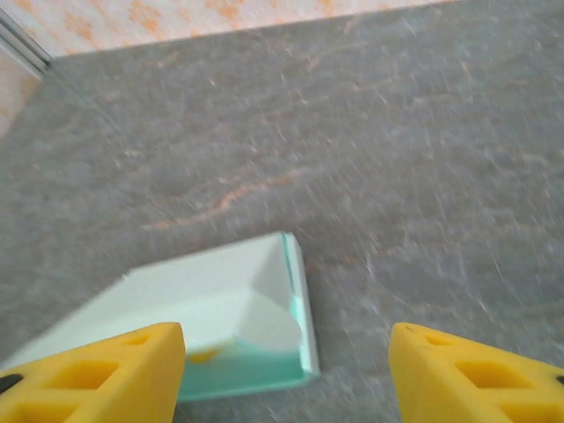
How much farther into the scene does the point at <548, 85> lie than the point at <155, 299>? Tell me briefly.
4.0 in, approximately.
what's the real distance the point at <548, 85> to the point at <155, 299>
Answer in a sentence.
I'd say 14.8 in.
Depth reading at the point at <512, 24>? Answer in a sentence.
It's 14.0 in away.
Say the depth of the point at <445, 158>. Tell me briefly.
Estimated at 12.2 in.
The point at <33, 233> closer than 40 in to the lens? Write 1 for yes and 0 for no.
1
